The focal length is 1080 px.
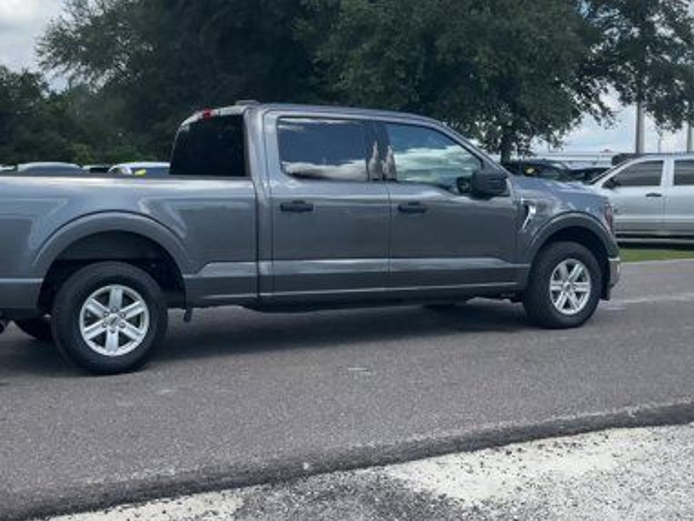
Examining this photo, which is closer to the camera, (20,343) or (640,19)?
(20,343)

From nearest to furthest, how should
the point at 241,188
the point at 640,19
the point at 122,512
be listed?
1. the point at 122,512
2. the point at 241,188
3. the point at 640,19

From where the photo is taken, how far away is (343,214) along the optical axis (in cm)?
844

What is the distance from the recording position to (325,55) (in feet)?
96.4

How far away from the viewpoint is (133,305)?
7665 millimetres

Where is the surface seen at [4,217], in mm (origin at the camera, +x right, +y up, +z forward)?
(-2300, 289, 7124)

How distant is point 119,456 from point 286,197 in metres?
3.15

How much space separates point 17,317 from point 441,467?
351 cm

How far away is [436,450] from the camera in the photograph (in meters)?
5.73

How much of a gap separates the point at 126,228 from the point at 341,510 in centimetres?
337

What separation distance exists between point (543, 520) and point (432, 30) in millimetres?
23220

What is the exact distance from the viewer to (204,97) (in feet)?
121

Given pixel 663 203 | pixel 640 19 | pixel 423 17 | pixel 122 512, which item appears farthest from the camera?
pixel 640 19

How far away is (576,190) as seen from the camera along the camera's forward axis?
9929 mm

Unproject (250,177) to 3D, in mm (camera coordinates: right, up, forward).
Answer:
(-733, 628, 8174)

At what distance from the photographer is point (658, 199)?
63.2 ft

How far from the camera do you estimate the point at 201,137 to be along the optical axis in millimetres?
9089

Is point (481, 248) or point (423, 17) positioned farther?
point (423, 17)

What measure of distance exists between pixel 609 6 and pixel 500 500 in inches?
1214

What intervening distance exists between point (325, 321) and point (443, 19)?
17.9 meters

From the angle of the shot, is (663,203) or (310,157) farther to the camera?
(663,203)

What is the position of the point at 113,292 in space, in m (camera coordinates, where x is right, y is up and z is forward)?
(-1.66, -0.23, 7.59)

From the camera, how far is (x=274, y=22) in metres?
35.8
